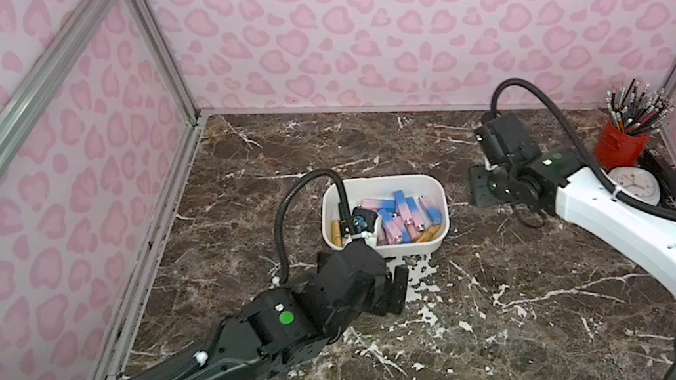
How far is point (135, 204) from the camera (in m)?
1.049
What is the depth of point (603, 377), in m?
0.831
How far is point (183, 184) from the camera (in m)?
1.114
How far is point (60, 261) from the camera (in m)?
0.823
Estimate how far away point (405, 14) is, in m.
1.073
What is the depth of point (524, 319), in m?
0.896
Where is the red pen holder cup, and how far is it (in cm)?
(615, 148), 105.5 cm
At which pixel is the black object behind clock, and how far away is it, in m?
(672, 185), 1.031 m
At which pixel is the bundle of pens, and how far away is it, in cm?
(634, 109), 104.7 cm
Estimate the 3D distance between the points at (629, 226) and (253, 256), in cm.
72.2
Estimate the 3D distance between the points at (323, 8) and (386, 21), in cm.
14.0
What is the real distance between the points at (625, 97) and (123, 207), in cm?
108.2
